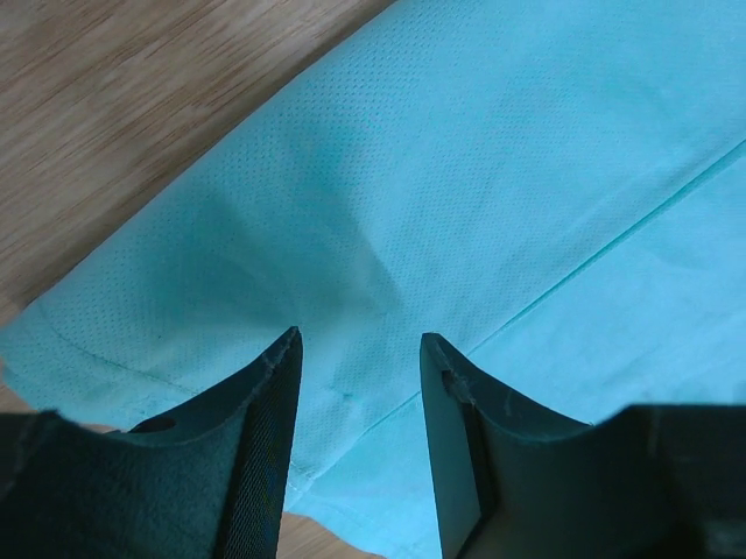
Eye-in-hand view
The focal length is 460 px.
[request] Tell me the sideways offset of the cloth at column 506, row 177 relative to the end effector. [inches] Leave out the unit. Positive means right.
[reply] 2
[request] Determine if the end effector, advanced 3.3 in along its pointing direction, would still be short of the cloth. Reply YES or NO.
[reply] NO
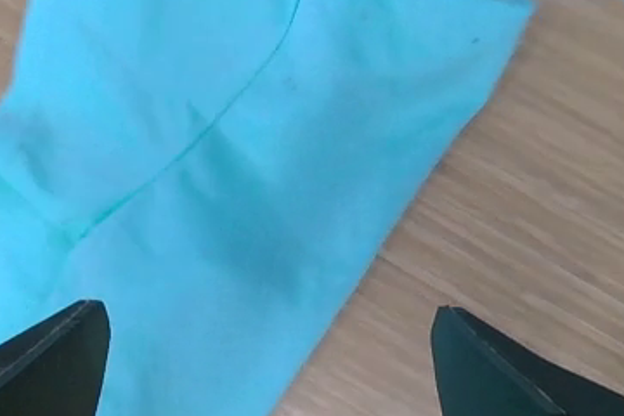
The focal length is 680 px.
[request] Determine if the end effector, advanced 20 in along its pointing direction, would still be short of the mint-green fabric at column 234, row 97. Reply YES or NO.
[reply] NO
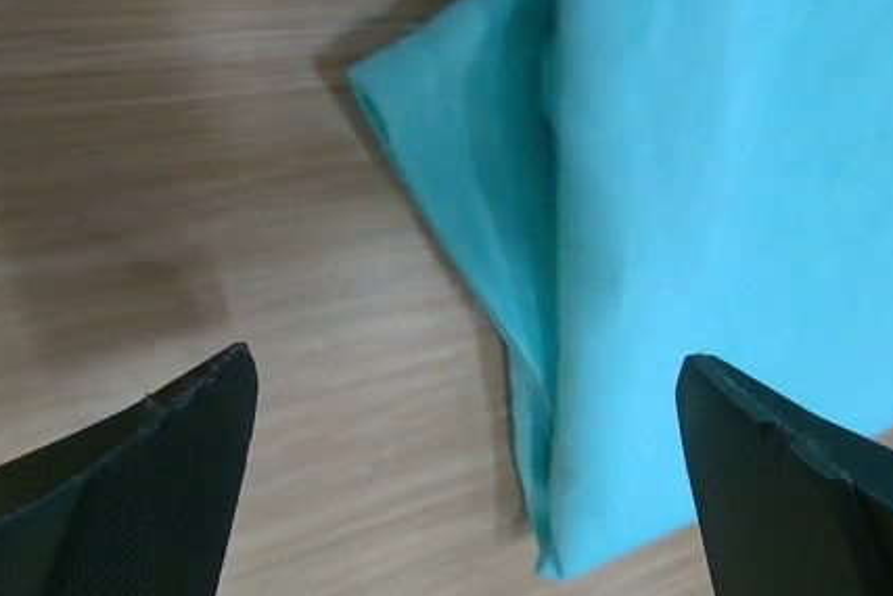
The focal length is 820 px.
[request] Determine if the end effector, advanced 1.4 in along its pointing direction, would still be short of the mint cloth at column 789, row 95. Reply YES or NO.
[reply] YES
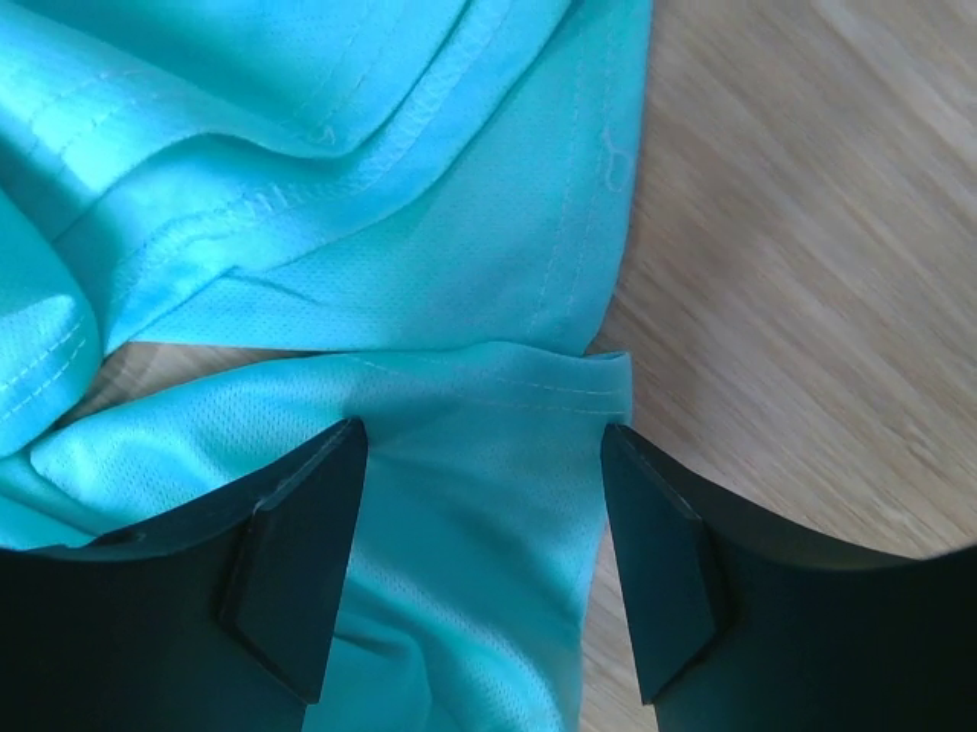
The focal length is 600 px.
[request] Determine if the end effector, advanced 0.8 in along its pointing direction, would still be short of the cloth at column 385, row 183. Reply YES or NO.
[reply] YES
